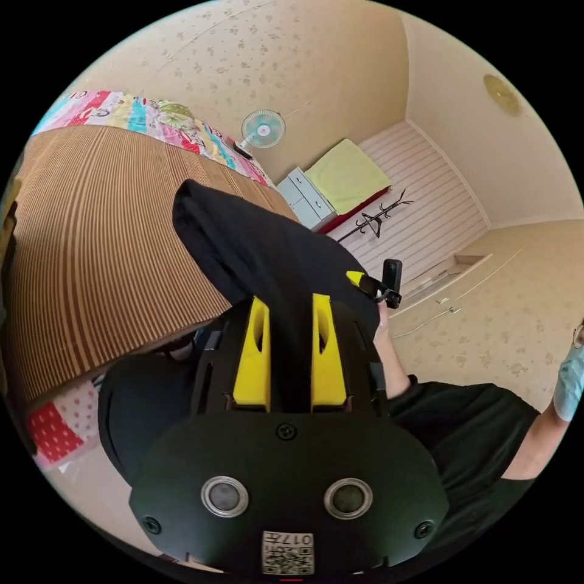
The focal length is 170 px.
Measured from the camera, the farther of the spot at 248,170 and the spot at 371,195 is the spot at 371,195.
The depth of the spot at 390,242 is 3.00m.
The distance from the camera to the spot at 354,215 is 3.05m.
